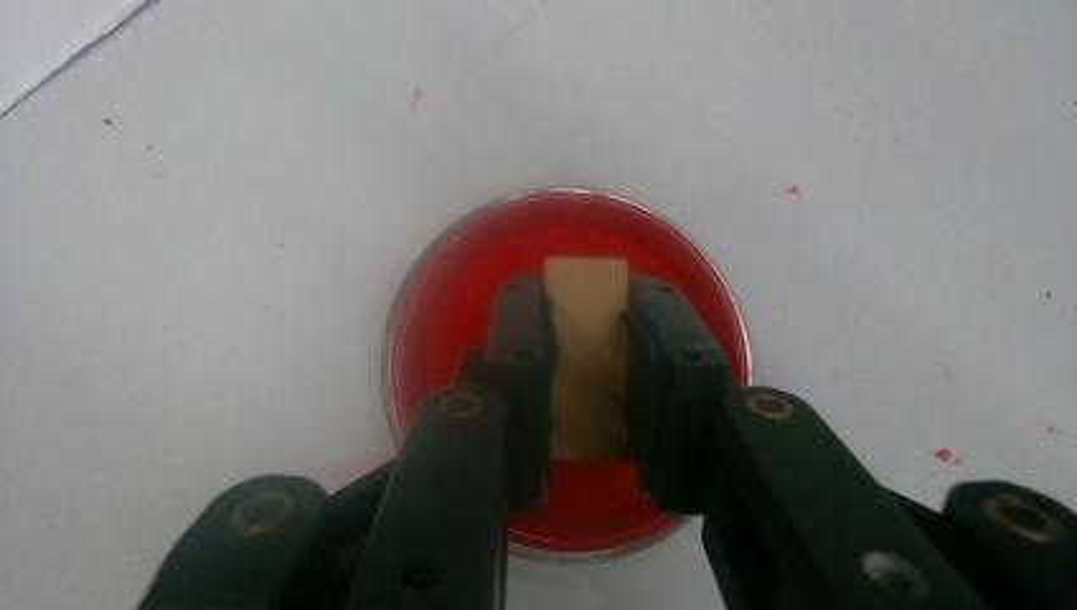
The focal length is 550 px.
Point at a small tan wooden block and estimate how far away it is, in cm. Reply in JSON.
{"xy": [585, 280], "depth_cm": 9.5}
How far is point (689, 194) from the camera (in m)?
0.143
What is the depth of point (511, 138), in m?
0.141
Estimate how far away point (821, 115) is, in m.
0.151
